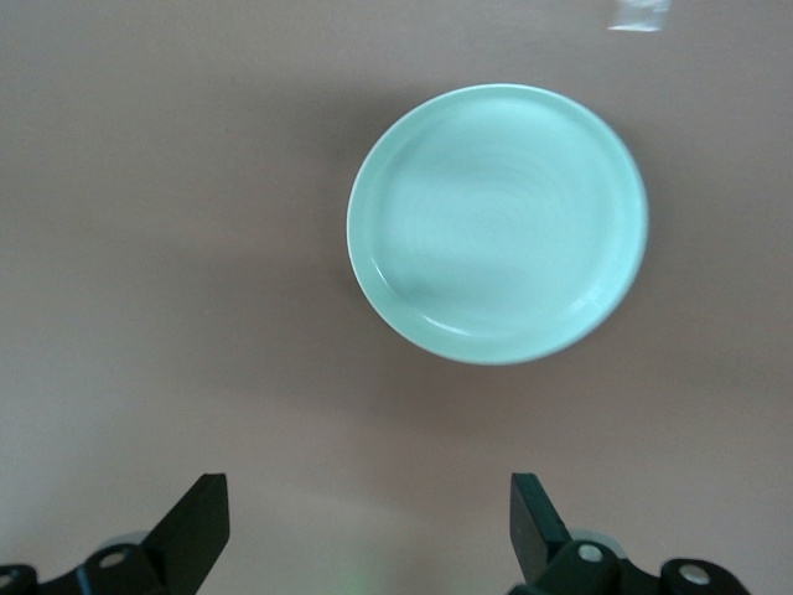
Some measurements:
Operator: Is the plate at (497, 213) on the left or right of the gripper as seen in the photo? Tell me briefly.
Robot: My answer: right.
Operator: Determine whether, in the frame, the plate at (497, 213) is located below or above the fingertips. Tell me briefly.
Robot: The plate at (497, 213) appears above the fingertips in the frame.
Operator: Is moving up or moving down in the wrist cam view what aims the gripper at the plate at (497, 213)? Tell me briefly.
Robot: Should be up.
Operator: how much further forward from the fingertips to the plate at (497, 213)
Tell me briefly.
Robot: Roughly 6.2 inches.
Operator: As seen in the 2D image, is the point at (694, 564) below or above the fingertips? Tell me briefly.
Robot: In the 2D image, the point at (694, 564) is below the fingertips.
